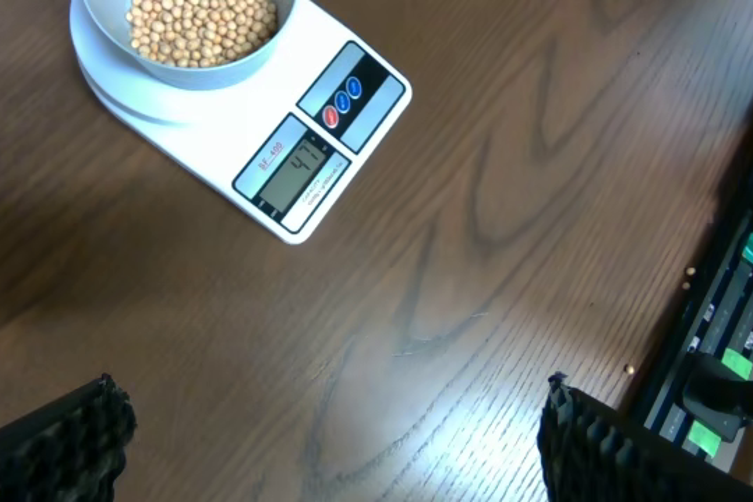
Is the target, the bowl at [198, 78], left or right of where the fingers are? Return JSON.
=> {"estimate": "left"}
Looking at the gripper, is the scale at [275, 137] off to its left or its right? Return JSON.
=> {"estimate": "left"}
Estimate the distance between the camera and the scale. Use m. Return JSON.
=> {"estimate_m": 0.308}
